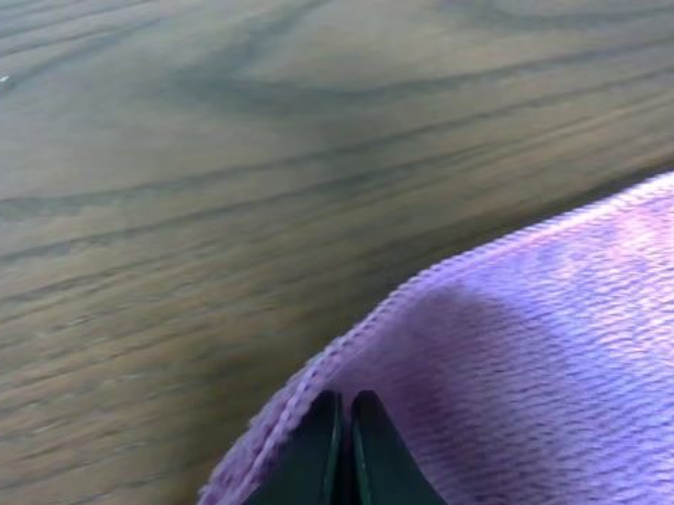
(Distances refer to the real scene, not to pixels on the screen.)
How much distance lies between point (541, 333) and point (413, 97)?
81mm

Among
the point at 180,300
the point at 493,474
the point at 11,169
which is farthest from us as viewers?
the point at 11,169

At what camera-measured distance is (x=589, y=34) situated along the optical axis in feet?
0.488

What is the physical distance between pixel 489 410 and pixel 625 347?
0.114 feet

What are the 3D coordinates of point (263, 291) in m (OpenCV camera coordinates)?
(-0.019, 0.010, 0.119)

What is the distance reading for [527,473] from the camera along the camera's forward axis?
0.093 m

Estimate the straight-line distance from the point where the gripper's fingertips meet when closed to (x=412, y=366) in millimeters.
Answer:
21

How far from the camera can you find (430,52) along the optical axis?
0.492ft

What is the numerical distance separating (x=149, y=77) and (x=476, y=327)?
13.2cm

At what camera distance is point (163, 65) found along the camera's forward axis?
0.512ft

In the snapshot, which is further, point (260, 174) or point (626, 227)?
point (260, 174)

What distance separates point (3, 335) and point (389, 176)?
11.2 cm

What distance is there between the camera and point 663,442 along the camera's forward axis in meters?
0.093

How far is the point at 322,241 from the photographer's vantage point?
0.124m

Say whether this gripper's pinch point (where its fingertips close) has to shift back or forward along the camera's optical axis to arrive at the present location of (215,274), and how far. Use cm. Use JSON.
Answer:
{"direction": "forward", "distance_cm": 2.7}

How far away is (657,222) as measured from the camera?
0.372 ft

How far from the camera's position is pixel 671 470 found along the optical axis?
9.1cm

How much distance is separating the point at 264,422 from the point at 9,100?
13.9 cm

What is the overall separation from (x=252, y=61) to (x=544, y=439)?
140mm

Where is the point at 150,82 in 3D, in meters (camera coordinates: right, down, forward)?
(-0.062, -0.057, 0.153)

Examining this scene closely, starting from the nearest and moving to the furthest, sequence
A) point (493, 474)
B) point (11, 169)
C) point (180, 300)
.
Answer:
1. point (493, 474)
2. point (180, 300)
3. point (11, 169)

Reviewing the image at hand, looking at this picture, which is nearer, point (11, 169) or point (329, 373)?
point (329, 373)

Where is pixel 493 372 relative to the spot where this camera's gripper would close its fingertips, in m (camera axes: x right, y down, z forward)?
(0.035, -0.007, 0.007)

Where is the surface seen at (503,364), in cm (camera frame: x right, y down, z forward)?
(3.8, 2.5, 10.3)

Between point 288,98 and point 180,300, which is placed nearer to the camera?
point 180,300

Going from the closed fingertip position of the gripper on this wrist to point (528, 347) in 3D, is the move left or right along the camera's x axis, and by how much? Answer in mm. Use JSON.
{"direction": "right", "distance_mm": 43}

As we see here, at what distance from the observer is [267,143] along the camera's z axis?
13.9 cm
